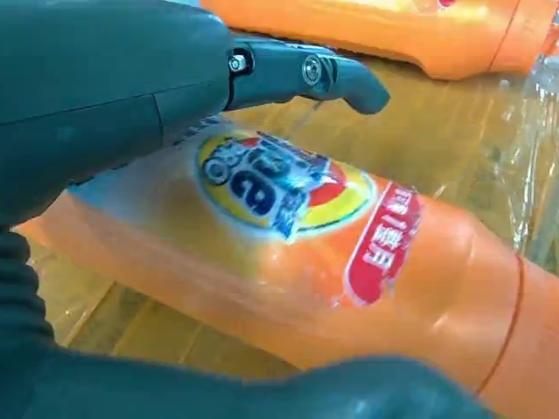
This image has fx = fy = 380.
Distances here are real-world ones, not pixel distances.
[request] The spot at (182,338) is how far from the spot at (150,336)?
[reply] 10 mm.
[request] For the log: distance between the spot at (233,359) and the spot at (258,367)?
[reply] 8 mm.
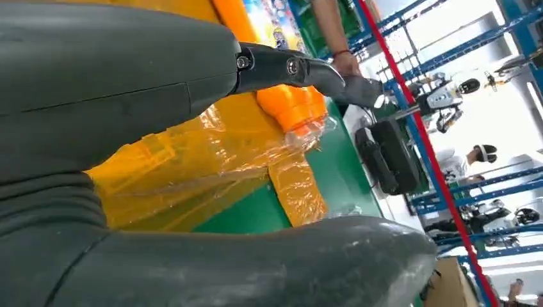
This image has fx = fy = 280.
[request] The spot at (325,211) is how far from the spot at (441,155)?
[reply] 2918 mm.
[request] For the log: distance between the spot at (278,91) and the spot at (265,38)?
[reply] 72 mm.
